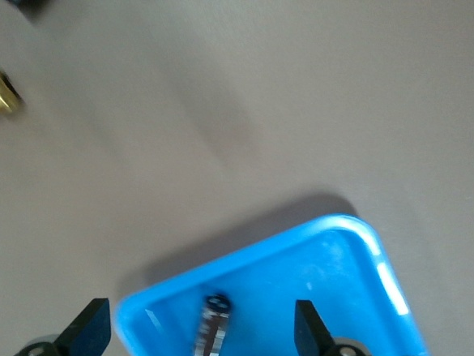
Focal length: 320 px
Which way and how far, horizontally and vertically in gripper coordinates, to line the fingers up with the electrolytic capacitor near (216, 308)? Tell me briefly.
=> Go 0.5 cm to the right and 5.5 cm down.
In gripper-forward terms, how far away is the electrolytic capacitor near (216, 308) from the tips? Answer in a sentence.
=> The along-axis distance from the fingertips to the electrolytic capacitor near (216, 308) works out to 13.1 cm.
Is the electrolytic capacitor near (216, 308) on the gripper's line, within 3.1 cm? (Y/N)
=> N
